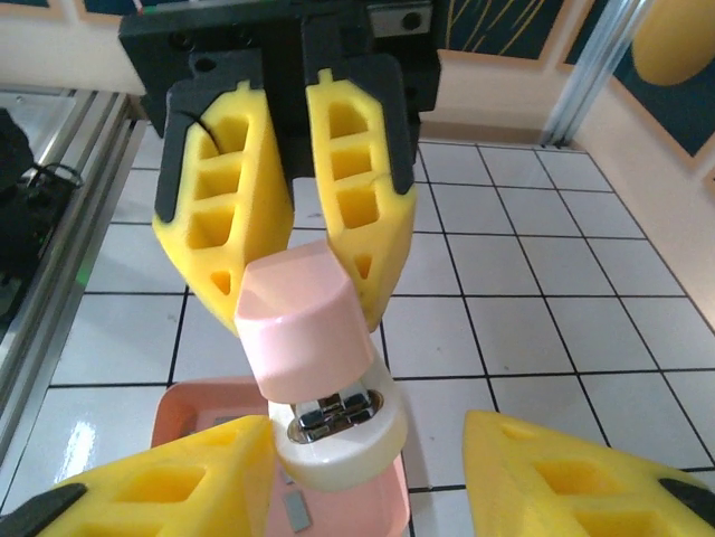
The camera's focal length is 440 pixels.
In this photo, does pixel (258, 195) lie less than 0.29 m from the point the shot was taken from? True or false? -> true
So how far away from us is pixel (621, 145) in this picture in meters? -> 0.665 m
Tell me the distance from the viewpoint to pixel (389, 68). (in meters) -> 0.119 m
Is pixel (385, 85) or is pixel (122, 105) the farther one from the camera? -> pixel (122, 105)
